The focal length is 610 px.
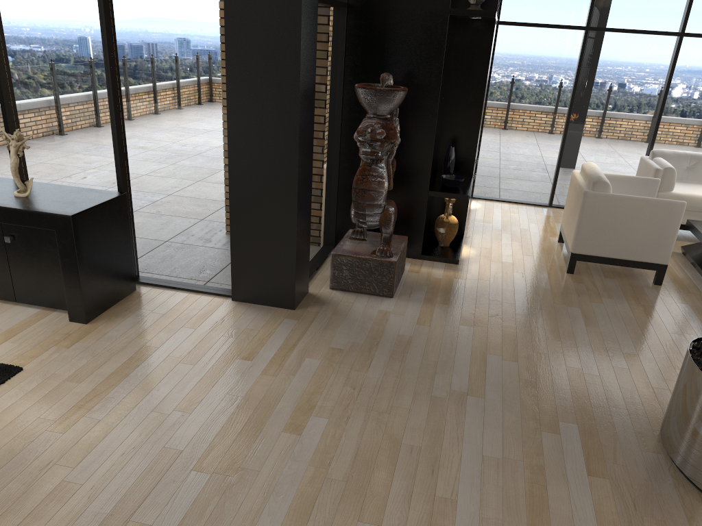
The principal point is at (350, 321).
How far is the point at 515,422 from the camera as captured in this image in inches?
129

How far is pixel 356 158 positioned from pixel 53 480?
143 inches

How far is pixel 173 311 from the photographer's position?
4250 millimetres

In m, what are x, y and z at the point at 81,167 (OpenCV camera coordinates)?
(-1.97, -1.12, 4.41)

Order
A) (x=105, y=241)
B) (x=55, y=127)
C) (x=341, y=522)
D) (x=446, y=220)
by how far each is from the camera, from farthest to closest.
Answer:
(x=446, y=220)
(x=55, y=127)
(x=105, y=241)
(x=341, y=522)

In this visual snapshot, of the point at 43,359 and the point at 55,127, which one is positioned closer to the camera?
the point at 43,359

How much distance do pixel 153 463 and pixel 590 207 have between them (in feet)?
13.5

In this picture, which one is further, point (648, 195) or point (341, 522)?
point (648, 195)

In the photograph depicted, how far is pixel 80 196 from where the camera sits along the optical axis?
406 centimetres

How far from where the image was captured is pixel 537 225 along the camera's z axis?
6.81 m

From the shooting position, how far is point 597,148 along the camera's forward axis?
23.8 ft

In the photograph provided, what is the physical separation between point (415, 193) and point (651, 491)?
3236mm

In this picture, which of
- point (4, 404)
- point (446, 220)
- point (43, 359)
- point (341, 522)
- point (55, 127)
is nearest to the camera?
point (341, 522)

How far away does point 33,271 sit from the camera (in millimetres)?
4022

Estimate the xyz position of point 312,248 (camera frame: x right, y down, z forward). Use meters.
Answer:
(-0.32, -0.61, 5.11)

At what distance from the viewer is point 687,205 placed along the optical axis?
6386mm

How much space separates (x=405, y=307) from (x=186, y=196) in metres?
1.79

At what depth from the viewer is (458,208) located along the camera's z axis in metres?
6.05

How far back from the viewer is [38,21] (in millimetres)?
4029

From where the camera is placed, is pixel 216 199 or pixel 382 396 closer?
pixel 382 396

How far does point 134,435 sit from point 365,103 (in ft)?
9.17

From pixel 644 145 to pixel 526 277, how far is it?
124 inches

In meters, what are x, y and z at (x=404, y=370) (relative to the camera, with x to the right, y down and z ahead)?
(0.33, 0.30, 3.72)
